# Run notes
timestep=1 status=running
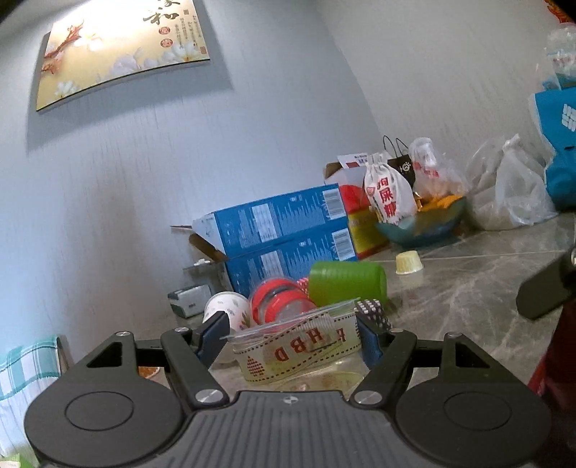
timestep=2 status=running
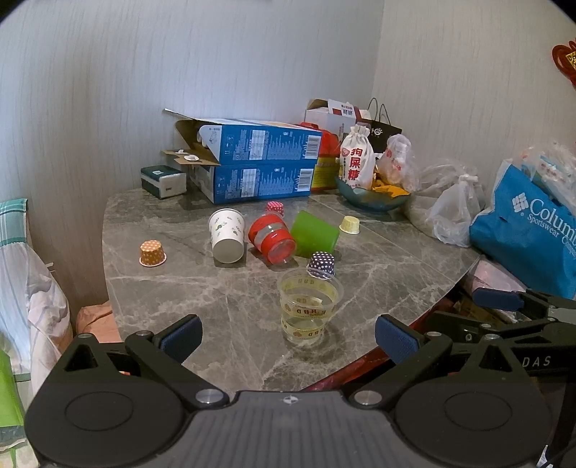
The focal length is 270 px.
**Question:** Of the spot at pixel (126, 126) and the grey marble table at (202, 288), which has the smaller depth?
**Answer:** The grey marble table at (202, 288) sits closer.

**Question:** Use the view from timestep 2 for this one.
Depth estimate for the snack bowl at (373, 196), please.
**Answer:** I'd say 71.4cm.

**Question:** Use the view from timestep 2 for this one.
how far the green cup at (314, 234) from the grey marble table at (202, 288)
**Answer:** It's about 21.8cm.

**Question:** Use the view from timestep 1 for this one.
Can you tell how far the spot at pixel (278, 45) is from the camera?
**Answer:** Somewhere near 91.1cm.

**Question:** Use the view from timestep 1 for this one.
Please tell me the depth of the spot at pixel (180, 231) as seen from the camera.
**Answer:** About 76.0cm.

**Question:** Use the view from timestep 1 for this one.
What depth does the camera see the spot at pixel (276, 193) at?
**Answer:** Maybe 88.9cm.

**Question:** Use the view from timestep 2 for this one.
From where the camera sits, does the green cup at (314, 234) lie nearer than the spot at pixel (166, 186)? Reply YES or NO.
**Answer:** YES

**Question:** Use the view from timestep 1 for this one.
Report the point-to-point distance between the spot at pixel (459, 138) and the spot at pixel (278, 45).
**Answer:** I get 84.3cm.

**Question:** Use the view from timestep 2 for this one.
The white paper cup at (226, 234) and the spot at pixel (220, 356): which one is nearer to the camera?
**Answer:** That's the spot at pixel (220, 356).

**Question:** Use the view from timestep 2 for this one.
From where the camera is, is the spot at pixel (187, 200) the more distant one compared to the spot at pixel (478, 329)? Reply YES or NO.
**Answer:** YES

